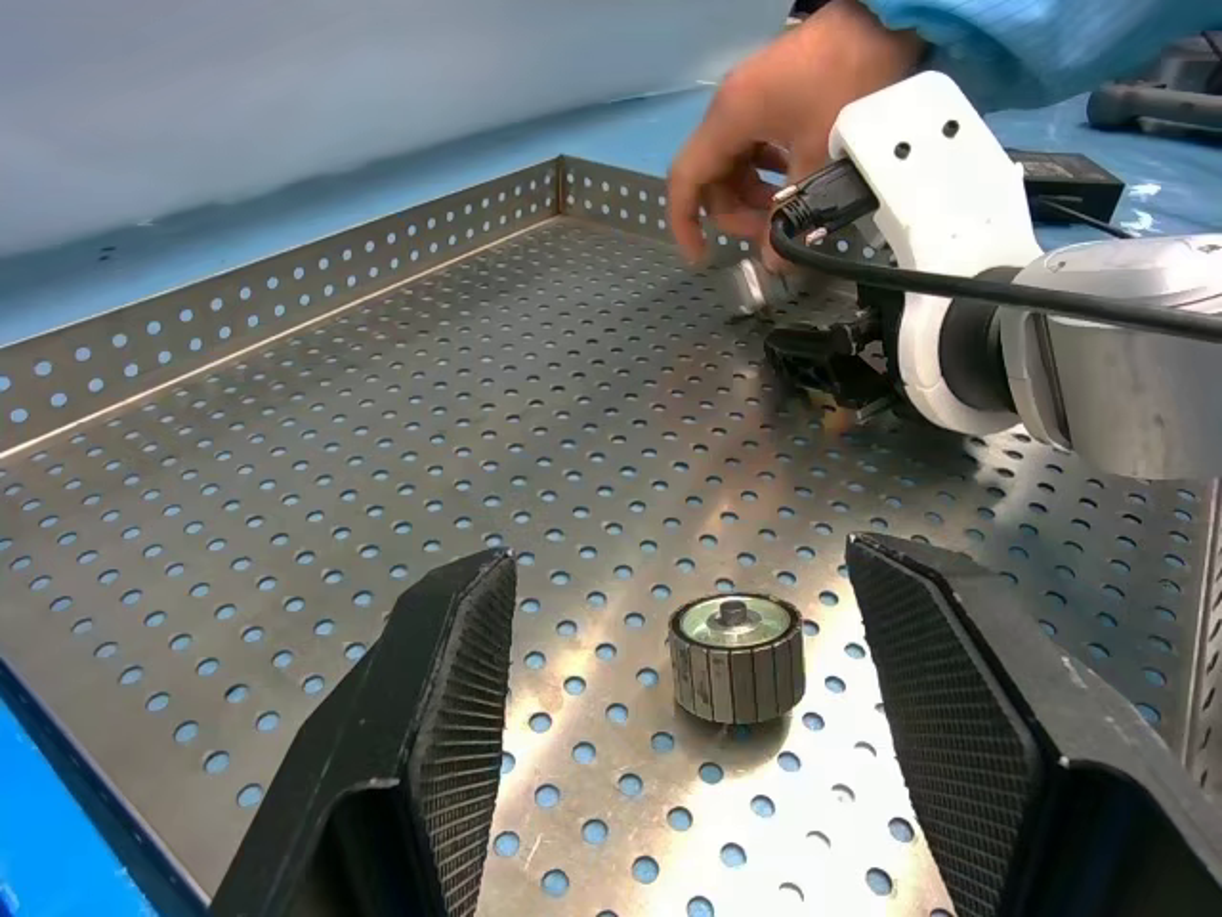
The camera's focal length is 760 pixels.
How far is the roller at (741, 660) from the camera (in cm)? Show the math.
Physical span ≈ 3.5 cm
Edge pixels: (671, 660), (802, 660)
Span in the image = 802 - 671 = 131 px
Depth = focal length × physical span / span in the image = 760 × 3.5 / 131 = 20.3 cm
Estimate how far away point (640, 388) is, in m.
0.349
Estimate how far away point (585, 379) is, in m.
0.356
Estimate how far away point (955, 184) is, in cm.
25.1
